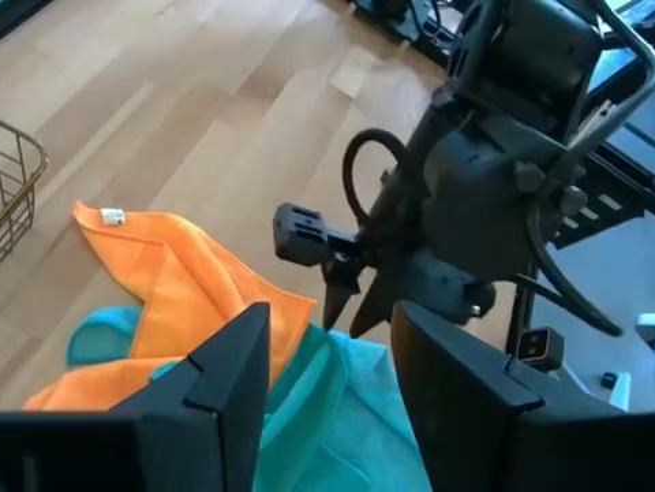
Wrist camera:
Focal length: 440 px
Checking: how far is the orange towel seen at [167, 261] from my camera right now? Say it as you would aloud.
forty-four centimetres
Forward distance along the gripper's pointing direction, fingertips to the teal cloth seen at [336, 442]? Say it as you would aloud.
twenty-five centimetres
How much higher or lower than the tool line is the teal cloth seen at [336, 442], as seen by the wrist camera? Say it as you would aloud.
twenty-seven centimetres down
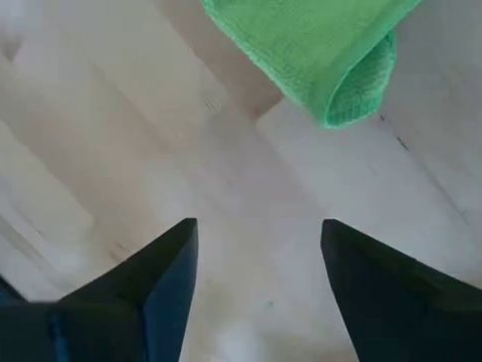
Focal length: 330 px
Checking: how far is the green towel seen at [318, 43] from my camera right now? Say it as you would aloud.
eleven centimetres
How much higher or lower than the tool line is the green towel, as seen by the wrist camera? Say it as you would aloud.
six centimetres up
